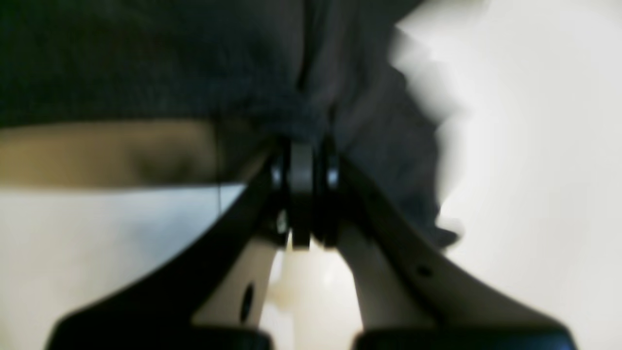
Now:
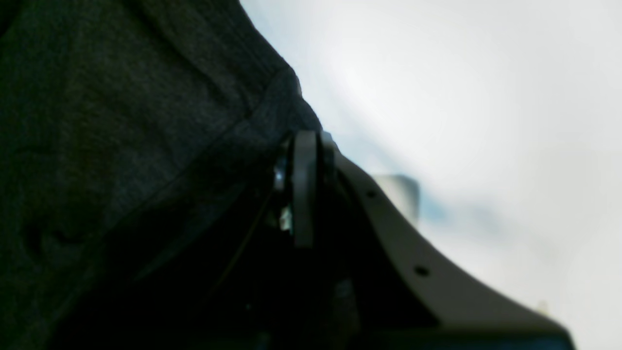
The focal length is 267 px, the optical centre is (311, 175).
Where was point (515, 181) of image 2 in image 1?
[470, 243]
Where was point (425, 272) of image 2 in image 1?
on the gripper
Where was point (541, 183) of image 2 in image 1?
[482, 246]
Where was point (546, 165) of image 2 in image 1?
[485, 238]
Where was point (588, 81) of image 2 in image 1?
[504, 202]
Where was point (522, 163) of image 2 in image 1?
[474, 235]
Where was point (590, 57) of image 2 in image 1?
[505, 191]
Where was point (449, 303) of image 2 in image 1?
on the gripper
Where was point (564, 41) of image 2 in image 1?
[494, 182]
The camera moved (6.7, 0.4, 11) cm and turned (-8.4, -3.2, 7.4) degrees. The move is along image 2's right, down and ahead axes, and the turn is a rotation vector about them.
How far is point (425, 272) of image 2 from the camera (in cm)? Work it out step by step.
Match in image 1: it moves with the camera, so can't triangulate
Estimated depth ~ 5.6 cm
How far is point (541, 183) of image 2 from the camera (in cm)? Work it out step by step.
Match in image 1: (482, 246)
Lens distortion: small
With the camera's turn undone = (482, 246) rotated by (8.4, 3.2, -7.4) degrees = (505, 184)
Shift in x = 505 - 541 = -36 px
Pixels from centre = 505 - 311 = 194 px
Depth = (focal length * move right - pixels from centre * move ahead) / shift = (267 * 6.7 - 194 * 11) / (-36) = (1788.9 - 2134) / (-36) = -345.1 / (-36) = 9.6 cm
